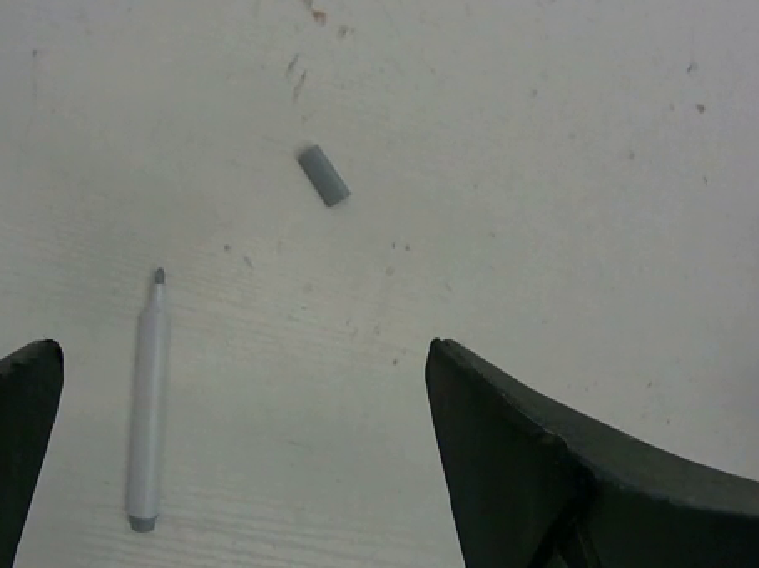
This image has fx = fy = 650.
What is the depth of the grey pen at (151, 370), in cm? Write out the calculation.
Actual size ≈ 11.3 cm
Edges: (140, 532), (158, 270)
Size in pixels = √((158 − 140)² + (532 − 270)²) = 263 px
Depth = focal length × actual size ÷ size in pixels = 650 × 11.3 ÷ 263 = 27.9 cm
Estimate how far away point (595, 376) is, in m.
0.361
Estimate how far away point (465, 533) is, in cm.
12.0
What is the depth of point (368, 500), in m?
0.312
